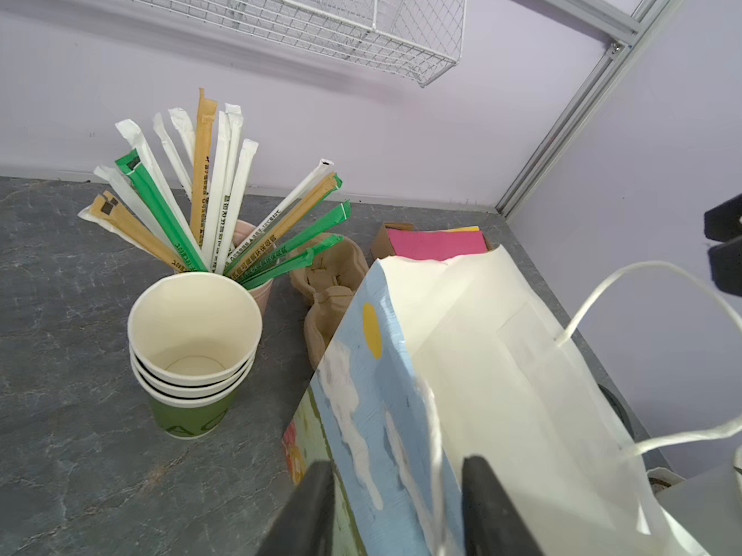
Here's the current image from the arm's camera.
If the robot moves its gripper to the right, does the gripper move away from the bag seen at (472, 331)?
no
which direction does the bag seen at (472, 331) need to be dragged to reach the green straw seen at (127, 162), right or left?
left
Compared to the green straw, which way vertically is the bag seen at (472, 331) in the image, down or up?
down
